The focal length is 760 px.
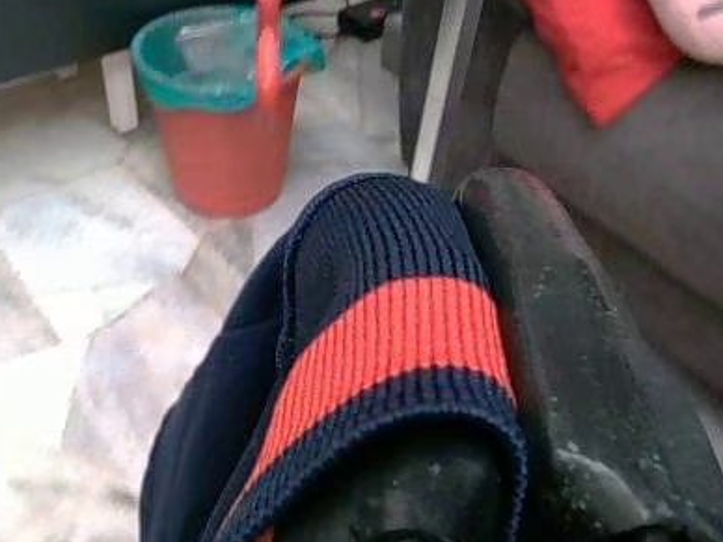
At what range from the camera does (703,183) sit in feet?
2.720

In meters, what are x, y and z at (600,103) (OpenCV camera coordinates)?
(0.277, -0.194, 0.870)

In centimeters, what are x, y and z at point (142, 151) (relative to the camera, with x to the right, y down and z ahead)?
(-38.7, -21.1, 133.1)

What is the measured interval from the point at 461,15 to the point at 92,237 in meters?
0.791

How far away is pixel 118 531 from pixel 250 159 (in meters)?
0.568

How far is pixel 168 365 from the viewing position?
1012mm

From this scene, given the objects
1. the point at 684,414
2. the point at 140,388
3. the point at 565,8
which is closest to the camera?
the point at 684,414

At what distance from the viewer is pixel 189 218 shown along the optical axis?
3.999ft

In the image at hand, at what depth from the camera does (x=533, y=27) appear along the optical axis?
927 mm

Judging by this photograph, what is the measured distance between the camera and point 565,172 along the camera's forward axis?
96.2 cm

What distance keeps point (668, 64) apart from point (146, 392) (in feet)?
2.462

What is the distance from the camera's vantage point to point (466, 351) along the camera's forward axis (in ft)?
0.201

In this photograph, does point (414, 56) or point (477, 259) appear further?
point (414, 56)

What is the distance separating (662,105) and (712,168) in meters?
0.092

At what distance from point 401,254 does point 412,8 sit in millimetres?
1091

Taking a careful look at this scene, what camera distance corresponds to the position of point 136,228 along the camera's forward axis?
3.916ft

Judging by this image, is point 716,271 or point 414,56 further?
point 414,56

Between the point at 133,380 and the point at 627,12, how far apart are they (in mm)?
749

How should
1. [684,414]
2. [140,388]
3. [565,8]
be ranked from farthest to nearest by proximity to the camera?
[140,388], [565,8], [684,414]

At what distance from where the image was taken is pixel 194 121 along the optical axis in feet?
3.558

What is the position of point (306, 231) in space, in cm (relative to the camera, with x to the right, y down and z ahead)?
(-0.6, -0.4, 8.5)

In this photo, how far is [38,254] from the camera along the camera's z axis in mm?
1135

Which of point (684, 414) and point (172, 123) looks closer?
point (684, 414)
